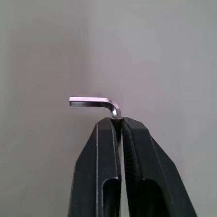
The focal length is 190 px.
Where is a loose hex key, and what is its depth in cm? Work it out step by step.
Pixel: (91, 101)
Endpoints: (70, 96), (120, 111)
Apparent span = sqrt((120 - 70)^2 + (111 - 96)^2) = 52 px
Physical span ≈ 2.6 cm
Depth = focal length * physical span / apparent span = 190 * 2.6 / 52 = 9.5 cm
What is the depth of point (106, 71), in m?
0.114
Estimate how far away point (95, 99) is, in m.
0.094
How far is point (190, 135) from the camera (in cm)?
11.0
